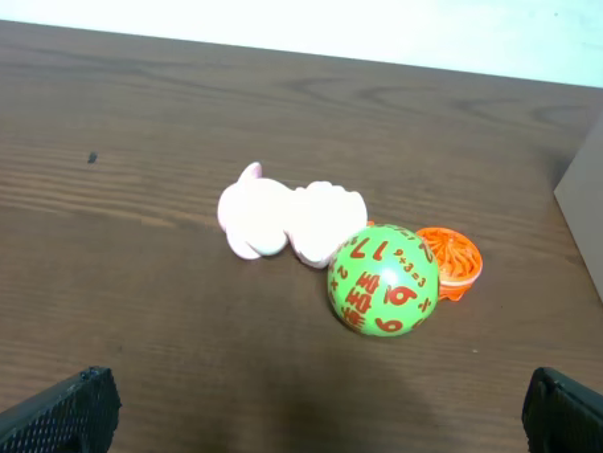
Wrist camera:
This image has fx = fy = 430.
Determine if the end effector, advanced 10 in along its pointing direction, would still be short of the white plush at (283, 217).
no
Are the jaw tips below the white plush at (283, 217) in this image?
yes
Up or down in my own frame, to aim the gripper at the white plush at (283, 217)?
down
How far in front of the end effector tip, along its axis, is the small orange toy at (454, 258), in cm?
18.0 cm
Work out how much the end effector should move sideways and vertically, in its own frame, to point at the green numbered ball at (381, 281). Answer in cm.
3.6 cm to the right, 4.8 cm down
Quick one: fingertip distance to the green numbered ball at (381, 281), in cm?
13.7 cm
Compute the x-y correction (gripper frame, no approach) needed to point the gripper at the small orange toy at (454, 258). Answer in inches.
3.7 in to the right, 2.6 in down
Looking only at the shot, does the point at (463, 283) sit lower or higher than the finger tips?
higher
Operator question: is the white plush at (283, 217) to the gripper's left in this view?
yes
